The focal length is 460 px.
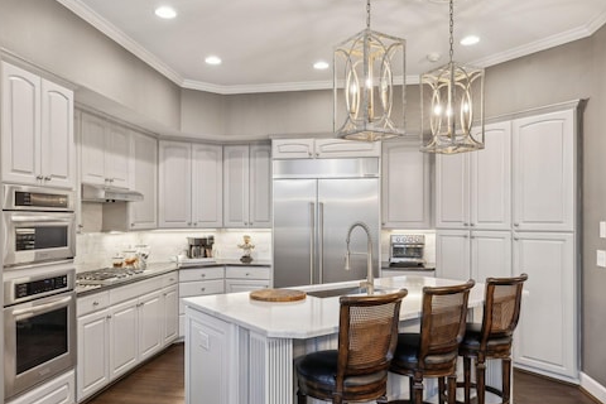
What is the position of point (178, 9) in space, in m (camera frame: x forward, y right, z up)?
(3.48, -0.94, 1.44)

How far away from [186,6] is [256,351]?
2.57m

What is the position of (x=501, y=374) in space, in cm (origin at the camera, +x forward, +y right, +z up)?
(331, 143, -124)

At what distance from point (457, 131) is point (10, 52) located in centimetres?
281

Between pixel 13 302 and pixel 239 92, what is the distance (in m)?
3.56

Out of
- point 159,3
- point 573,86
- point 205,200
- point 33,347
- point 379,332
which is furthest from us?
point 205,200

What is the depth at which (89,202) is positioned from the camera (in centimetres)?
452

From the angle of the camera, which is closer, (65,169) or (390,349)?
(390,349)

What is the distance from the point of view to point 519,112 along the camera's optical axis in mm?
4398

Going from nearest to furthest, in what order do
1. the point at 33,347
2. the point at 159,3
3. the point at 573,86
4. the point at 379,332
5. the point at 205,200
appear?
the point at 379,332, the point at 33,347, the point at 159,3, the point at 573,86, the point at 205,200

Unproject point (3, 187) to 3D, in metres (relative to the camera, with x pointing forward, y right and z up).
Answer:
(2.62, -1.75, 0.08)

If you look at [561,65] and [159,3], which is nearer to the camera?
[159,3]

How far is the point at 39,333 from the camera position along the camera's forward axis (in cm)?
287

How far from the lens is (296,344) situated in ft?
8.58

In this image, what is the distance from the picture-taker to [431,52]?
4.47 meters

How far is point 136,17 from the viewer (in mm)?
3585

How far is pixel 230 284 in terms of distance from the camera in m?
5.52

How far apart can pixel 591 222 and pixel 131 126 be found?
435 centimetres

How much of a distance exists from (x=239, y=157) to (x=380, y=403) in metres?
4.01

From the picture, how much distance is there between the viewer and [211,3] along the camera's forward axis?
3.39m

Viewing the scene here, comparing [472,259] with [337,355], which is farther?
[472,259]

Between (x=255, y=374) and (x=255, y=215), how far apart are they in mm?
3556

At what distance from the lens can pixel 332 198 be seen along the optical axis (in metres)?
5.32
